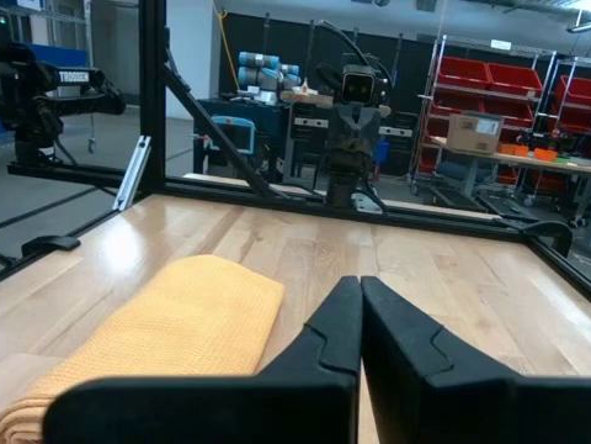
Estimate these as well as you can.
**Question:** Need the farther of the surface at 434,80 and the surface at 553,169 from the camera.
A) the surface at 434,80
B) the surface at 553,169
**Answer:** A)

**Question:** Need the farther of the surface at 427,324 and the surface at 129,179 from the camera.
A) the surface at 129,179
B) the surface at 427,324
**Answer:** A)

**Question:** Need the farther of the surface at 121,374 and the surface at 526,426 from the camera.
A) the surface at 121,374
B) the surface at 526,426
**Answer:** A)

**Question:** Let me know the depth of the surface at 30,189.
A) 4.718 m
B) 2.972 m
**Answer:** B)

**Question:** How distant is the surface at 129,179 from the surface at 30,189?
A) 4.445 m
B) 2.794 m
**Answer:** B)

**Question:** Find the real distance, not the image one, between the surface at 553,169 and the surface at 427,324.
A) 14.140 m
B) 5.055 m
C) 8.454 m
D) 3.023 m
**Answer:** D)

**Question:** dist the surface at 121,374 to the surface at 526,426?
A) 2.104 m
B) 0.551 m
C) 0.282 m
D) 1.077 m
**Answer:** C)

